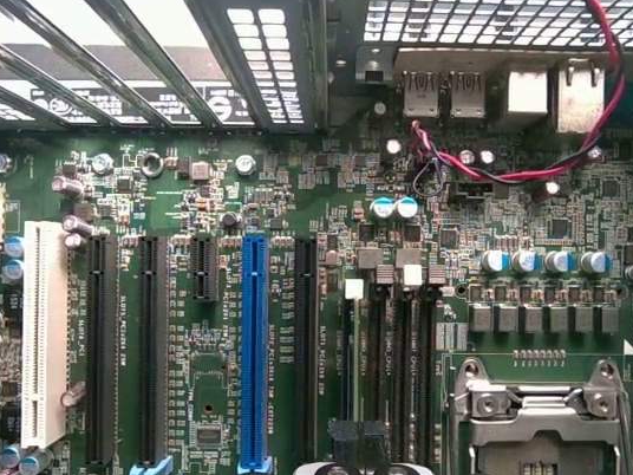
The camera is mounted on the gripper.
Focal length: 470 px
Q1. Is the metal processor socket at (x=543, y=422) less than 40 cm from the camera?
Options: Yes | No
A1. Yes

Q2. Along the viewing direction, how far away is the surface at (x=31, y=140)?
Options: 11 cm | 34 cm | 20 cm | 60 cm
A2. 20 cm

Q3. Please determine how far apart the surface at (x=252, y=95) and the metal processor socket at (x=543, y=422) are.
Options: 10 cm | 4 cm | 6 cm | 16 cm
A3. 16 cm

Q4. I'm trying to tell which is farther from the camera, the surface at (x=252, y=95) or the surface at (x=198, y=222).
Options: the surface at (x=252, y=95) | the surface at (x=198, y=222)
A4. the surface at (x=198, y=222)

